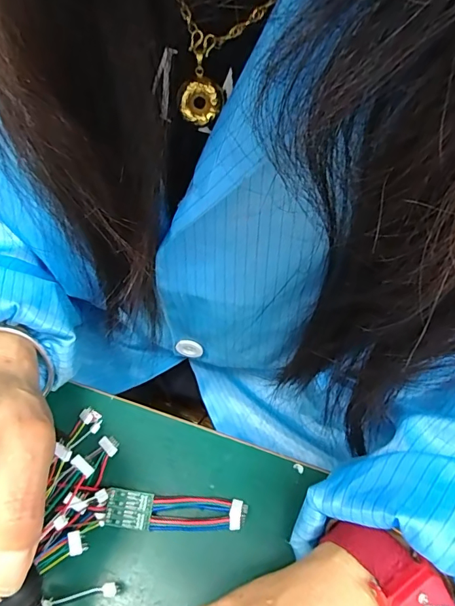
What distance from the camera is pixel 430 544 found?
178 mm

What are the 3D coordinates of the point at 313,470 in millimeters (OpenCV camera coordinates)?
(52, 103, 270)

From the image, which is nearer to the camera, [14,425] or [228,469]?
[14,425]

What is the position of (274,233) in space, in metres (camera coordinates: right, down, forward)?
(0.022, -0.032, 0.207)

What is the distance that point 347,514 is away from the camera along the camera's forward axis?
201mm

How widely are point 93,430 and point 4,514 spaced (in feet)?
0.360

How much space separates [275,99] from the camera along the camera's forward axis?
0.155m

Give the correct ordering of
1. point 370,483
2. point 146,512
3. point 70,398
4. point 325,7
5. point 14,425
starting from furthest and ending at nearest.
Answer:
1. point 70,398
2. point 146,512
3. point 370,483
4. point 14,425
5. point 325,7

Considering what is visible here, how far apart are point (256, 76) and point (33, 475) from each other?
0.571 feet

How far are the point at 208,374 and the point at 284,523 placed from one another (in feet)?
0.436

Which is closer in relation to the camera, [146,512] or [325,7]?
[325,7]

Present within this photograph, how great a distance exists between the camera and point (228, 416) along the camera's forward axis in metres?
0.354

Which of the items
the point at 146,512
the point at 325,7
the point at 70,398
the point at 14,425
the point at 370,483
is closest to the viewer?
the point at 325,7

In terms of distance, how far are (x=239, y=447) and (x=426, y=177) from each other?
8.03 inches

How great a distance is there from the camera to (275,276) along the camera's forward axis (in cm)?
22.4

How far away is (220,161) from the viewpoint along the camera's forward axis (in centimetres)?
17.4

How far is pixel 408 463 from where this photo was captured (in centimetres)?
21.4

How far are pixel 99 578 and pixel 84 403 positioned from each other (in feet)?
0.335

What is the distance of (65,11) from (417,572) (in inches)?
9.86

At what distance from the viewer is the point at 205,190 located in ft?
0.597

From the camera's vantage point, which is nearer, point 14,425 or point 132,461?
point 14,425

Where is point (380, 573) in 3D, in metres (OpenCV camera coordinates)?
(0.066, 0.118, 0.192)

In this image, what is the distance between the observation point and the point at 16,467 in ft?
0.556
